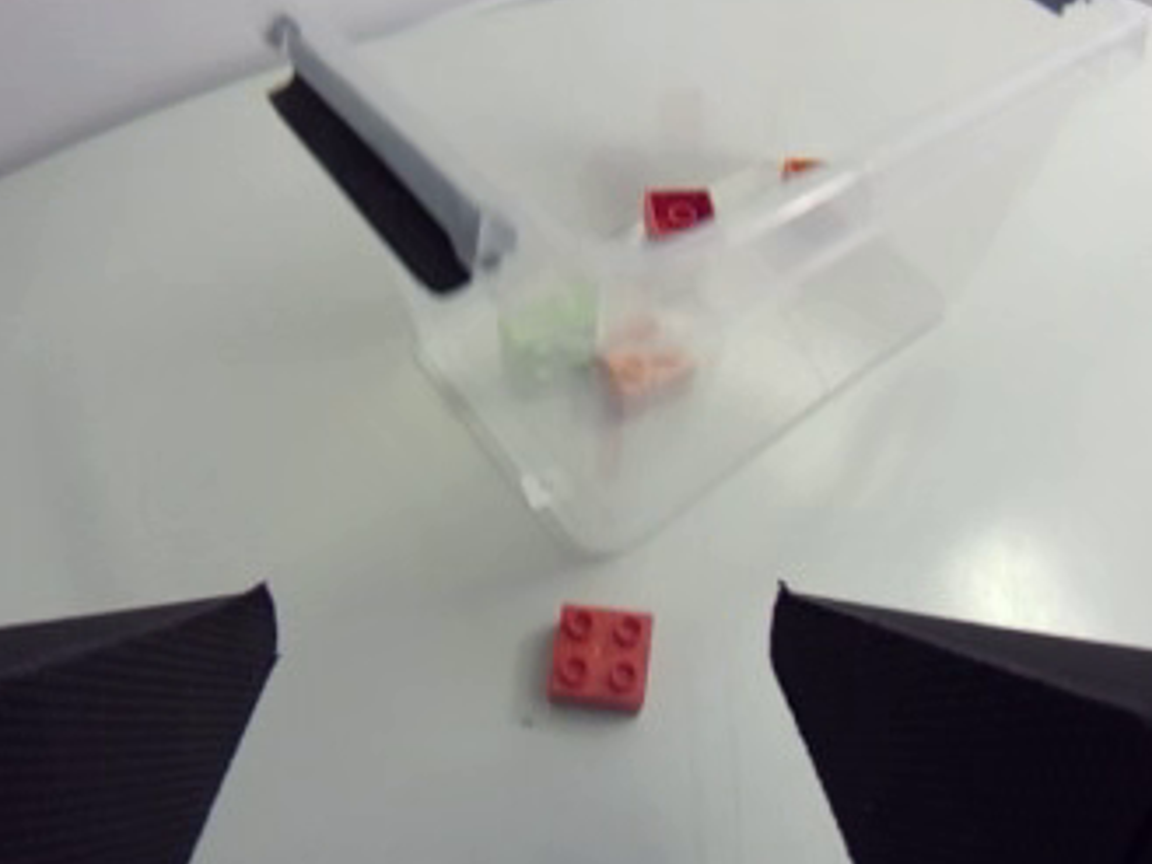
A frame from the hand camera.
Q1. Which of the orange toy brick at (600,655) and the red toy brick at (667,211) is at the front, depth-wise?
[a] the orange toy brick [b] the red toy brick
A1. [a]

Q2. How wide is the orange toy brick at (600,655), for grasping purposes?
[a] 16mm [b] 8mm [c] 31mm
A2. [c]

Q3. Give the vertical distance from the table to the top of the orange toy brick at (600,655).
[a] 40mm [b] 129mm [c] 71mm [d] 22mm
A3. [d]

